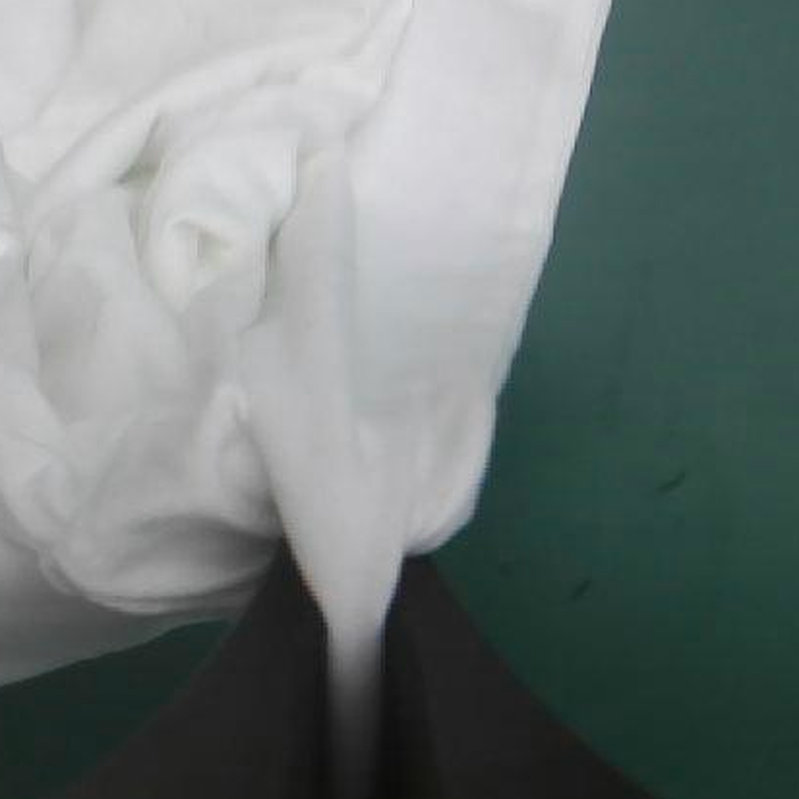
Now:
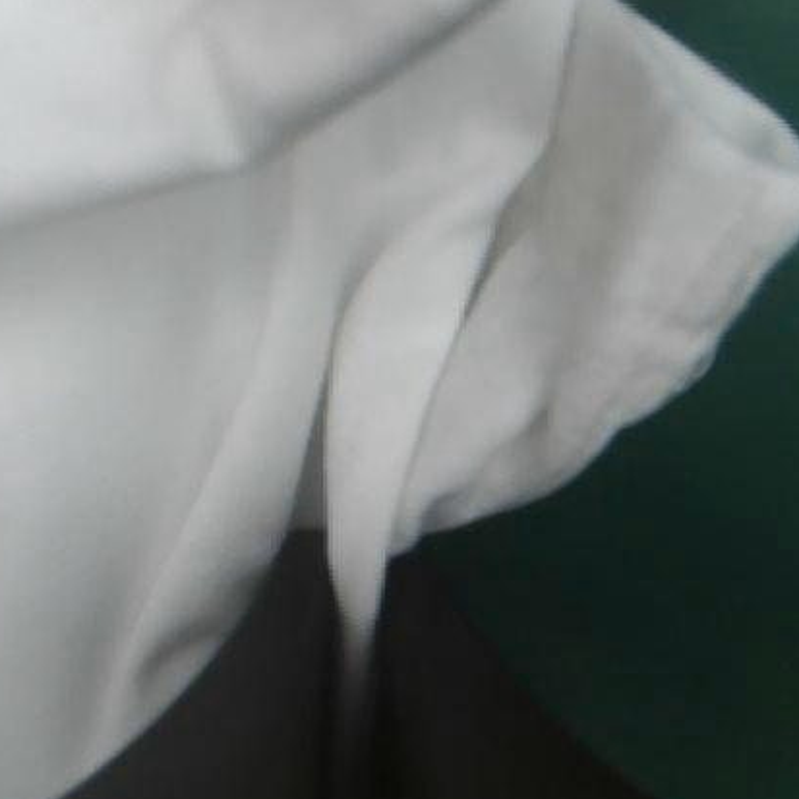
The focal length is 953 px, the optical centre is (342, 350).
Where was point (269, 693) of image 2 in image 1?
on the gripper
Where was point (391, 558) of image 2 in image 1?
on the gripper
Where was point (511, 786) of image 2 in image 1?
on the gripper
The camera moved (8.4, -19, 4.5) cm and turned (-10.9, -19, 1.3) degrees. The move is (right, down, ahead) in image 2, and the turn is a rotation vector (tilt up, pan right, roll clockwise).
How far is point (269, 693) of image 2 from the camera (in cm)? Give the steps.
Same point in image 1: it moves with the camera, so can't triangulate
Depth by eye ≈ 8.1 cm
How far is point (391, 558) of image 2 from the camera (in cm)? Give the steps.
Same point in image 1: it moves with the camera, so can't triangulate
Depth by eye ≈ 10.8 cm
